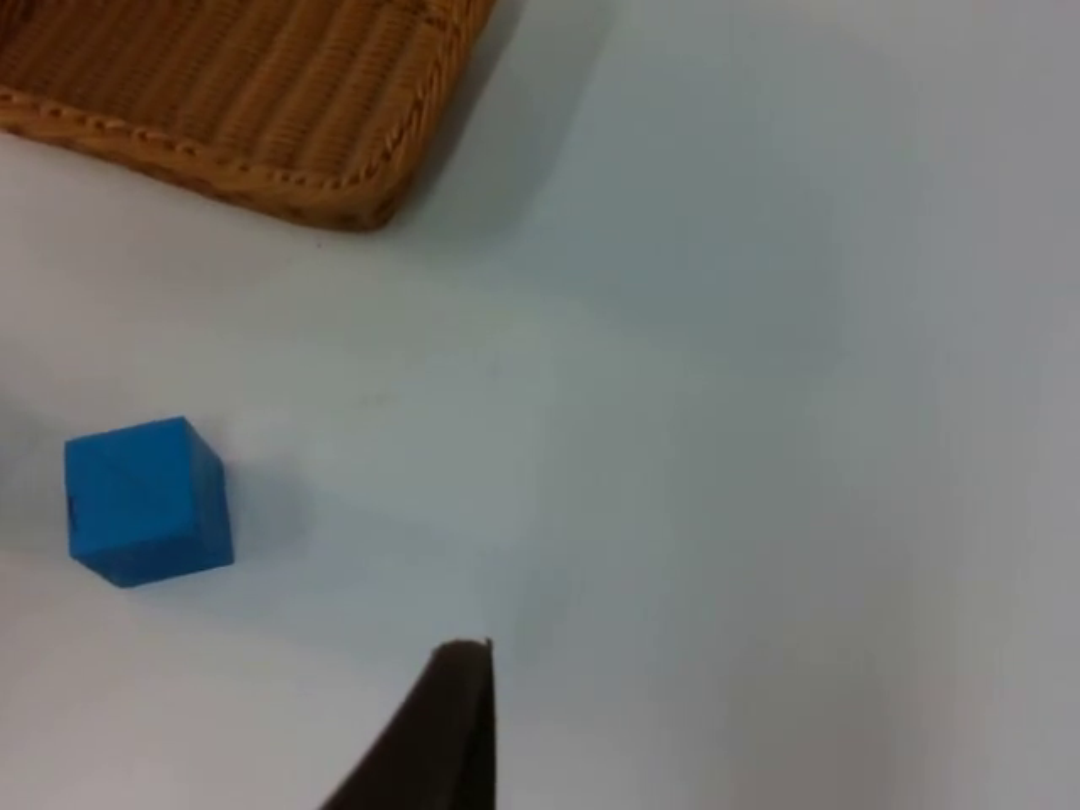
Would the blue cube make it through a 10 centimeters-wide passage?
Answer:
yes
